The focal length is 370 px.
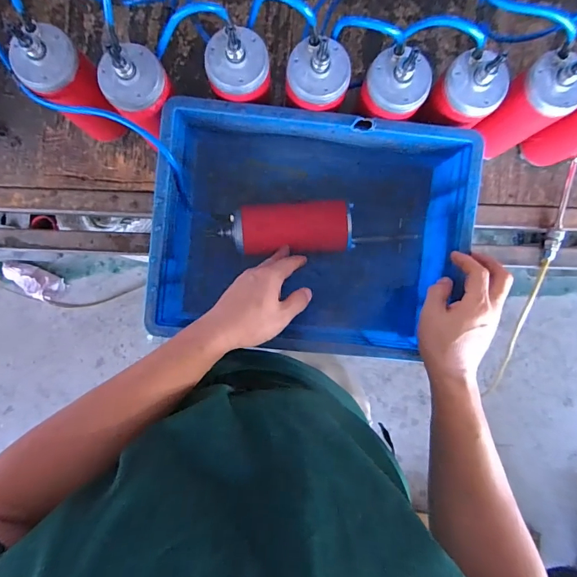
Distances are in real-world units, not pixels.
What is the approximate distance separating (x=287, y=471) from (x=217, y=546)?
0.07 metres

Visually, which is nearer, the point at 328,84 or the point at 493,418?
the point at 328,84

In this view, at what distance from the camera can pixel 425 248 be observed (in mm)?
568

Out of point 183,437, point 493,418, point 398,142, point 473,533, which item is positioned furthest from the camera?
point 493,418

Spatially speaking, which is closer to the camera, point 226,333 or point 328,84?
point 226,333

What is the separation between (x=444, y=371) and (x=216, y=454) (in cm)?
26.6

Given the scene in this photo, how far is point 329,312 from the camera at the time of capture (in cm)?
54.0

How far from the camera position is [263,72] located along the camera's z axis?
0.43m

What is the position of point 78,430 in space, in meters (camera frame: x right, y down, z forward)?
(-0.186, 0.125, 0.326)

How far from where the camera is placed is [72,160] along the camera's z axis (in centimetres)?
58.9

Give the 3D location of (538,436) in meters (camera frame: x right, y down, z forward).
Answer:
(0.946, 0.562, 1.398)

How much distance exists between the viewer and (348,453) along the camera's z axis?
0.32 meters

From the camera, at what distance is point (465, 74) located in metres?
0.43

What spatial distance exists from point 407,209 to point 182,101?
13.53 inches

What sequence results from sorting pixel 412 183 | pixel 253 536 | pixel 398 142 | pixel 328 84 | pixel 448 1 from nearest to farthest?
pixel 253 536 < pixel 328 84 < pixel 398 142 < pixel 412 183 < pixel 448 1

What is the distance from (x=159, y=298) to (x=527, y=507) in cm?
161.3

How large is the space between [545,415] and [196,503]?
1597mm

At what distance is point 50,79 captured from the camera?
42.4 centimetres

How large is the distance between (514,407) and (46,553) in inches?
62.10

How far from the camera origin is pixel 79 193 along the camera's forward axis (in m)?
0.59

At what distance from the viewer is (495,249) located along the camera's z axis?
0.61 metres

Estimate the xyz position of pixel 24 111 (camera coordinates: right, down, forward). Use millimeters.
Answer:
(-410, -275, 574)

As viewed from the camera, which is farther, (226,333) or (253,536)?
(226,333)
